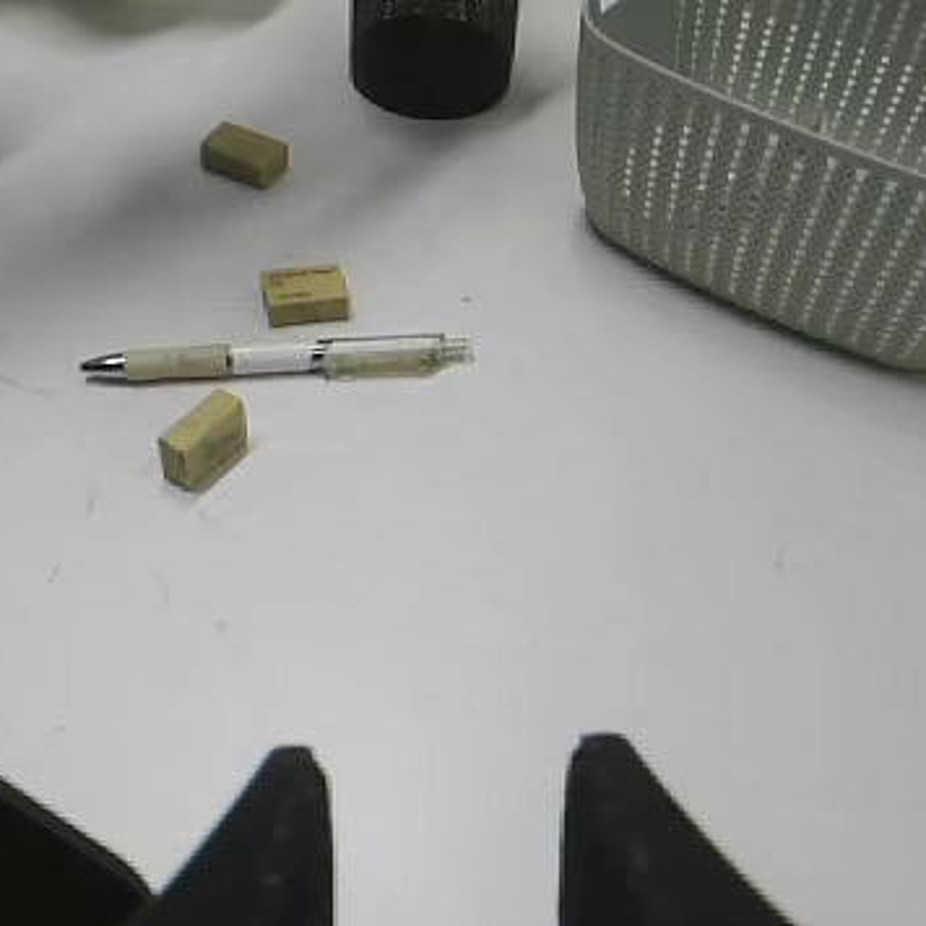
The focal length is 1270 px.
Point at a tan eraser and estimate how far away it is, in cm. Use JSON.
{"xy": [204, 443], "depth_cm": 43.5}
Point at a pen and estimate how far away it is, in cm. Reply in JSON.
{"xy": [412, 352], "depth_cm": 48.7}
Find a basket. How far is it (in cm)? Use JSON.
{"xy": [862, 170], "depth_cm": 44.5}
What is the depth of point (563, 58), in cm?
63.3
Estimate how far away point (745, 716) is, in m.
0.40
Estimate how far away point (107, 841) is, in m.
0.36
